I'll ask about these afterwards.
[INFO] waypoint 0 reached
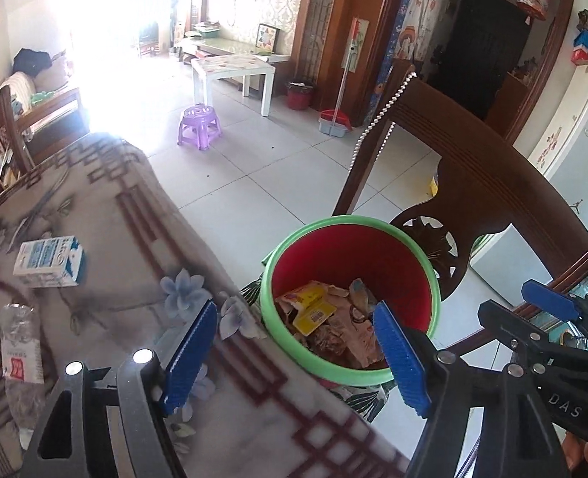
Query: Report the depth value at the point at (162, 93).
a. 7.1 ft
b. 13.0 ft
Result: a
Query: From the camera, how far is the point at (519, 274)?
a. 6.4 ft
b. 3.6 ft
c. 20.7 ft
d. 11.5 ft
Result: b
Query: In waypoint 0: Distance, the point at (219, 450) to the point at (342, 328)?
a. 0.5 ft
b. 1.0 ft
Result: b
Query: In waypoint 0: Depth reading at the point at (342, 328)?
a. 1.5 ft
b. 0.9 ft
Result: a
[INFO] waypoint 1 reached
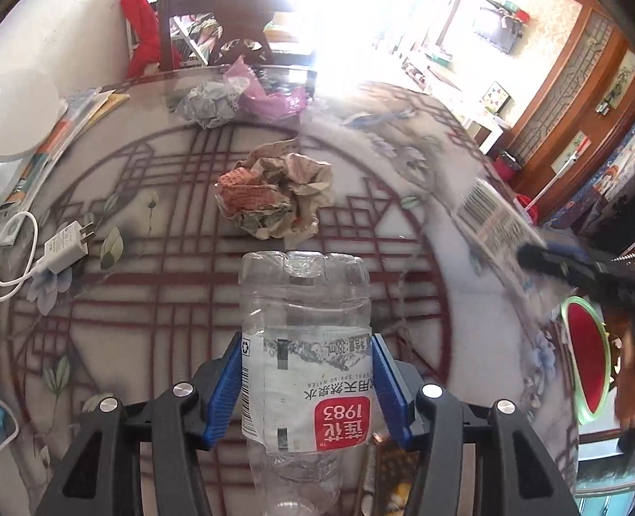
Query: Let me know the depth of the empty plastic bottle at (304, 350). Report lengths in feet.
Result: 0.3 ft
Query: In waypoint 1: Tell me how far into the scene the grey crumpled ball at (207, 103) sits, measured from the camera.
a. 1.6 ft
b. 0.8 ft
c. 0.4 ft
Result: b
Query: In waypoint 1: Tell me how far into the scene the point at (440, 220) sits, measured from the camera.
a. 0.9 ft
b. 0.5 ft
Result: a
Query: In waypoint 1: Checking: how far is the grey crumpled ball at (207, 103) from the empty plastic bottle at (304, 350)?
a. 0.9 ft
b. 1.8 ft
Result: a
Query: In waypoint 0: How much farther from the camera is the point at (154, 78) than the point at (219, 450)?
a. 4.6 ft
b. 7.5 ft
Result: b
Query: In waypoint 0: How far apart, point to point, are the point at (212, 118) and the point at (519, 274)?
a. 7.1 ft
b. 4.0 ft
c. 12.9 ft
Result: a
